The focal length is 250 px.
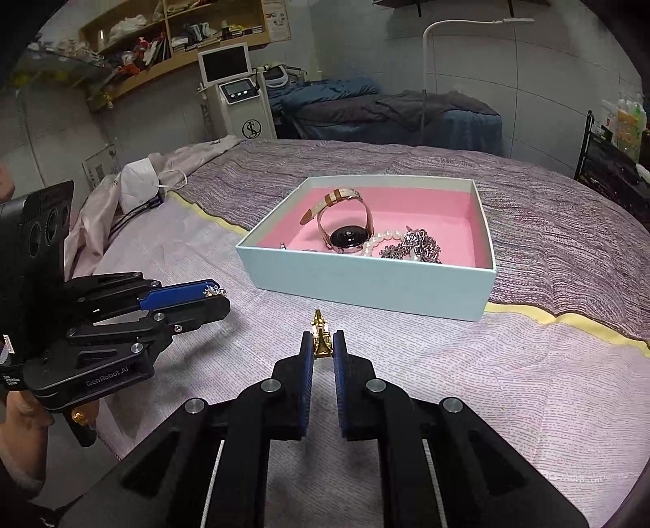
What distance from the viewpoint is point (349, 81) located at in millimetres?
1554

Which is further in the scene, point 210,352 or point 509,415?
point 210,352

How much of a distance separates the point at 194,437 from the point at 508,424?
0.492 ft

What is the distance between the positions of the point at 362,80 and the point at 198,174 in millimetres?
1763

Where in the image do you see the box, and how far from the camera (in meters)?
(366, 284), 0.171 meters

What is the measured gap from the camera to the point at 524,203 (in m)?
0.241

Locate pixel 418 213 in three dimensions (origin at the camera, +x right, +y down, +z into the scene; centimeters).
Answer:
(10.9, -6.9, 26.9)

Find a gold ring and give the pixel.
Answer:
[321,337]

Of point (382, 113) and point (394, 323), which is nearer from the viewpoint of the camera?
point (394, 323)

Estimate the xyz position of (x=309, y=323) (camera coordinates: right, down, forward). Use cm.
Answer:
(-1.2, 3.8, 18.8)

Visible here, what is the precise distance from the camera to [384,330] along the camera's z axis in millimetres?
168

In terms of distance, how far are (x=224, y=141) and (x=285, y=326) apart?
0.812m

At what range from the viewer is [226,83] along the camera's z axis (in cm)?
116.8

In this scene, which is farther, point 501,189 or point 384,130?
point 384,130

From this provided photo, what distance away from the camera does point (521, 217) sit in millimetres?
222

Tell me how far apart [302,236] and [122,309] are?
0.667ft

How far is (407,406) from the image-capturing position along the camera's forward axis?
67 millimetres

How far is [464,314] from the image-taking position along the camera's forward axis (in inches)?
5.98

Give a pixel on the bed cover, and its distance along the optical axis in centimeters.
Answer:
(467,386), 12.0 centimeters

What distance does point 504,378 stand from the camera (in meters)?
0.114
